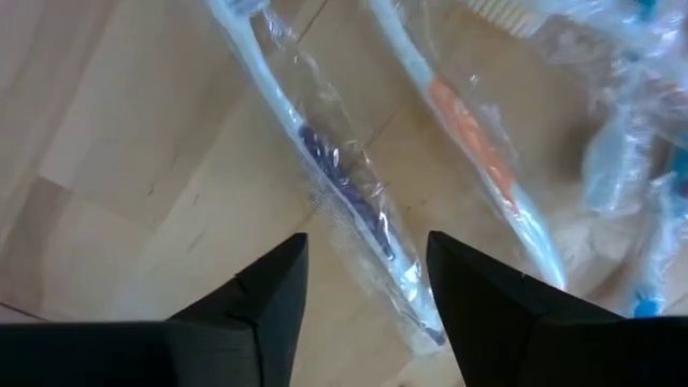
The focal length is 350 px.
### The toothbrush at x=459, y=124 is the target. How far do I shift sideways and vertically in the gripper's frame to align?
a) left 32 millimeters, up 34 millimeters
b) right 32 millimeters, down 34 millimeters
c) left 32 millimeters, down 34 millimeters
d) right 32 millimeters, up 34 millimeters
d) right 32 millimeters, up 34 millimeters

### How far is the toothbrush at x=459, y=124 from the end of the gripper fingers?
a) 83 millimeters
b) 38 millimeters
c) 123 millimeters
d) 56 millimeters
d) 56 millimeters

